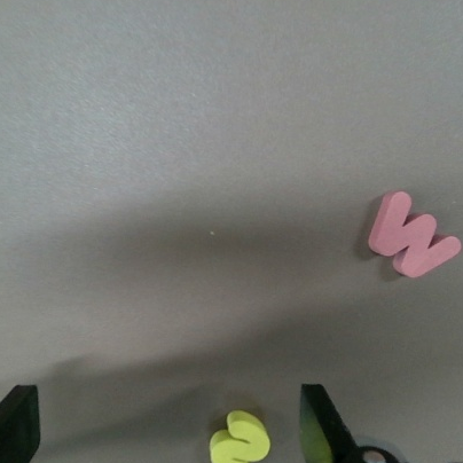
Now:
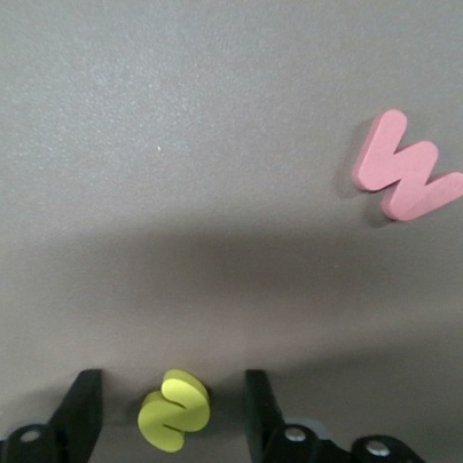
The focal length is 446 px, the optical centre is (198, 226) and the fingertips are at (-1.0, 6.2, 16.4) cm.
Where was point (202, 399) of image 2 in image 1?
[263, 435]
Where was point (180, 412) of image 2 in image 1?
[245, 446]
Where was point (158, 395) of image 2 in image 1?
[225, 434]
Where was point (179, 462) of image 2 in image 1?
out of view
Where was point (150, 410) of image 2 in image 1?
[220, 447]
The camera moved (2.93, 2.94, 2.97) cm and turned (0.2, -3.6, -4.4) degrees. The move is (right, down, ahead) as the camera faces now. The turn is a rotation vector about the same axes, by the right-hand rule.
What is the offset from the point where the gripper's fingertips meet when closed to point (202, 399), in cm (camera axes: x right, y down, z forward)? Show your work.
Match in image 1: (263, 435)
Lens distortion: small
With the camera's turn undone = (263, 435) rotated by (-0.2, 3.6, 4.4) degrees = (275, 445)
Parallax in x = 275 − 202 = 73 px
Pixels from centre = 275 − 198 = 77 px
Depth = (focal length × move right − pixels from centre × move ahead) ÷ parallax = (446 × 2.93 − 77 × 2.97) ÷ 73 = (1306.78 − 228.69) ÷ 73 = 1078.09 ÷ 73 = 14.8 cm
Right of the camera = (x − centre x) × depth ÷ focal length = (202 − 198) × 14.8 ÷ 446 = 0.1 cm
Down from the camera = (y − centre y) × depth ÷ focal length = (399 − 226) × 14.8 ÷ 446 = 5.7 cm
Offset = (right, down, depth) − fingertips = (0.1, 5.7, 14.8) − (-1.0, 6.2, 16.4) = (1.1, -0.5, -1.6) cm
Between the fingers? yes
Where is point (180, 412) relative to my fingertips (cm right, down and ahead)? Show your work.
Match in image 1: (245, 446)
Lens distortion: small
With the camera's turn undone = (245, 446) rotated by (-0.2, 3.6, 4.4) degrees = (256, 454)
Parallax in x = 256 − 180 = 76 px
Pixels from centre = 256 − 198 = 58 px
Depth = (focal length × move right − pixels from centre × move ahead) ÷ parallax = (446 × 2.93 − 58 × 2.97) ÷ 76 = (1306.78 − 172.26) ÷ 76 = 1134.52 ÷ 76 = 14.9 cm
Right of the camera = (x − centre x) × depth ÷ focal length = (180 − 198) × 14.9 ÷ 446 = -0.6 cm
Down from the camera = (y − centre y) × depth ÷ focal length = (412 − 226) × 14.9 ÷ 446 = 6.2 cm
Offset = (right, down, depth) − fingertips = (-0.6, 6.2, 14.9) − (-1.0, 6.2, 16.4) = (0.4, 0.0, -1.5) cm
Between the fingers? yes
